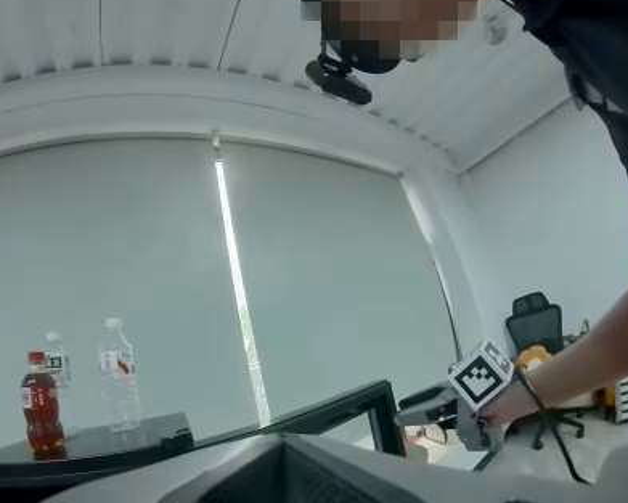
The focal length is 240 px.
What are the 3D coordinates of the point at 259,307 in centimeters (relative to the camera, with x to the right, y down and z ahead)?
(-26.2, 26.7, 112.9)

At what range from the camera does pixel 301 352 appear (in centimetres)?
112.2

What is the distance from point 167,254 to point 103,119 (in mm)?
1000

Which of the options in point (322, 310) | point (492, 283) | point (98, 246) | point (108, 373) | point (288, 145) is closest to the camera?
point (108, 373)

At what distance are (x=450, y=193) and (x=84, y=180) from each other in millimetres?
3026

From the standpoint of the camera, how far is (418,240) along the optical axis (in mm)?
2134

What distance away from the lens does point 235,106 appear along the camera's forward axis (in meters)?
1.523

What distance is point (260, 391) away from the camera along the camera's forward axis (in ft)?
3.074

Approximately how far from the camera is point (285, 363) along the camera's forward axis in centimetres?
105.3

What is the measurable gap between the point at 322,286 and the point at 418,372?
0.894 metres

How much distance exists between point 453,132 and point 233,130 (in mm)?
2299

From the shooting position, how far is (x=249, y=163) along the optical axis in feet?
5.169

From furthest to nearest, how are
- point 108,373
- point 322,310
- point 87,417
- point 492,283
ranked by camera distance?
point 492,283 → point 322,310 → point 87,417 → point 108,373

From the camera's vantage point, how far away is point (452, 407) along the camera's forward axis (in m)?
0.307

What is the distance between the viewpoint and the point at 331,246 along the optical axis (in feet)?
5.113

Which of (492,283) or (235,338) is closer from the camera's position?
(235,338)

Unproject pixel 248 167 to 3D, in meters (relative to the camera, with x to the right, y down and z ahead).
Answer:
(-0.405, -0.548, 1.549)

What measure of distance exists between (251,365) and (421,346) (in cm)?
122.1

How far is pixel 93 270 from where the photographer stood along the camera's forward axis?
2.726ft

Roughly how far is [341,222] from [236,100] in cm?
106.3

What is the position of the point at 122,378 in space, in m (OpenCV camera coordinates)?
(-0.368, 0.228, 0.337)

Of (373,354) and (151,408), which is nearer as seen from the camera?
(151,408)

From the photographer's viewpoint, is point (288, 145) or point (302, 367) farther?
point (288, 145)
